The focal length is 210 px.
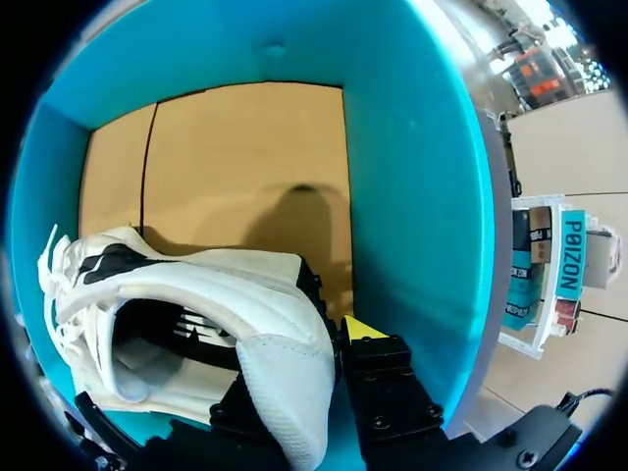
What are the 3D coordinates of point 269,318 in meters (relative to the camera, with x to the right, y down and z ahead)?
(-0.020, 0.026, 0.066)

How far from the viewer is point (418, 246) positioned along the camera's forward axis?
9.5 cm

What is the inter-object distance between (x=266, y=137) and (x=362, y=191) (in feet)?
0.329

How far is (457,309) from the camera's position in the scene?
68mm

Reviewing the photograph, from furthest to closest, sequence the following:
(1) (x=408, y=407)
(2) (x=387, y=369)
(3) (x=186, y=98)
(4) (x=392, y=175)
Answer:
(3) (x=186, y=98) → (4) (x=392, y=175) → (2) (x=387, y=369) → (1) (x=408, y=407)

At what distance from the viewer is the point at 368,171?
0.145 metres

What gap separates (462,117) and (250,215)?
6.47 inches

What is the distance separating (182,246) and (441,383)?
8.45 inches

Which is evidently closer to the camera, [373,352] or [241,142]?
[373,352]

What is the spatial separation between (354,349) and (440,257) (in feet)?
0.173

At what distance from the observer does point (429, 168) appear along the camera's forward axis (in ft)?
0.265

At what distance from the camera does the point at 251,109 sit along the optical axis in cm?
16.0

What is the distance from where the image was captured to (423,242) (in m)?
0.091

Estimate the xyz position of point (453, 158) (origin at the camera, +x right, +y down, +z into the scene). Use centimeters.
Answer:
(4.9, -3.2, 6.5)

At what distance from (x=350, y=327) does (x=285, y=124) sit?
0.579 ft

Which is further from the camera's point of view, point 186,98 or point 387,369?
point 186,98

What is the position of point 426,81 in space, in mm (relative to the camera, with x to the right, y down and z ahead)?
(46, -74, 67)

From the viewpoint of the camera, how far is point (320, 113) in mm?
175

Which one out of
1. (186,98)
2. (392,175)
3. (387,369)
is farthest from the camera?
(186,98)

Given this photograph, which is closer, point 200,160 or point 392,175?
point 392,175

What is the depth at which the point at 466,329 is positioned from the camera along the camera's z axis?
0.062 metres

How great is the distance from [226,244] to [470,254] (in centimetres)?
17.4

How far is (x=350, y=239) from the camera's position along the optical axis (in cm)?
18.9
